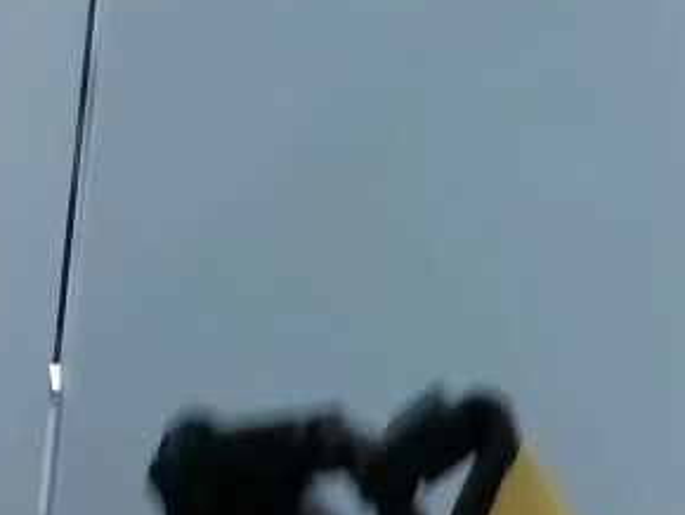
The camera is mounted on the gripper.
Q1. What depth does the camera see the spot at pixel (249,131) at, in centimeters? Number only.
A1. 77.1

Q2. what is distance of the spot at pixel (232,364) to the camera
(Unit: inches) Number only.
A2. 29.3

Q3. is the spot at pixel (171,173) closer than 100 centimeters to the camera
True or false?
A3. true

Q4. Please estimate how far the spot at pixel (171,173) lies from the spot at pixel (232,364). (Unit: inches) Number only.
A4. 4.1

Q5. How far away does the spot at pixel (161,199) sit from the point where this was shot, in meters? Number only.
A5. 0.750

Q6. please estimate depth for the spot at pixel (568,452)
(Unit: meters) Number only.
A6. 0.793

